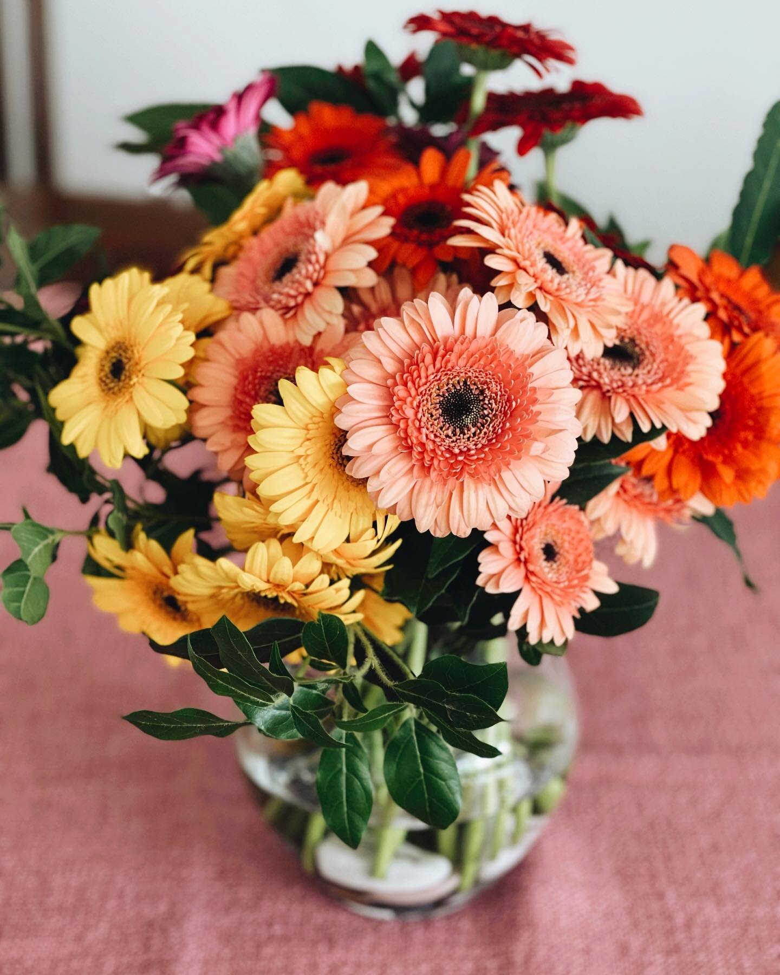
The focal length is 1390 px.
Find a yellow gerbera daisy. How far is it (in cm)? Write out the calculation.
Location: (123, 369)
Edge pixels: (103, 462), (146, 275)
Apparent span = sqrt((146 - 103)**2 + (462 - 275)**2) = 192 px
True span ~ 8.8 cm
Depth = focal length * true span / apparent span = 1390 * 8.8 / 192 = 63.7 cm
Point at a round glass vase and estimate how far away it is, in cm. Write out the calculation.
Location: (408, 842)
Edge pixels: (297, 853), (571, 756)
Apparent span = sqrt((571 - 297)**2 + (853 - 756)**2) = 291 px
True span ~ 16.8 cm
Depth = focal length * true span / apparent span = 1390 * 16.8 / 291 = 80.2 cm
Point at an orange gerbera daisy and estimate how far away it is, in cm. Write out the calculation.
Location: (333, 146)
Edge pixels: (265, 142), (411, 166)
Apparent span = sqrt((411 - 265)**2 + (166 - 142)**2) = 148 px
True span ~ 8.0 cm
Depth = focal length * true span / apparent span = 1390 * 8.0 / 148 = 75.1 cm
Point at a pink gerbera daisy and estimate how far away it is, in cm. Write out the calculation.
Location: (457, 413)
Edge pixels: (342, 428), (576, 393)
Apparent span = sqrt((576 - 342)**2 + (428 - 393)**2) = 237 px
True span ~ 9.9 cm
Depth = focal length * true span / apparent span = 1390 * 9.9 / 237 = 58.1 cm
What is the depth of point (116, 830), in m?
0.851
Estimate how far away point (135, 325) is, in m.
0.637
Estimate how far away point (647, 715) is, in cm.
95.3
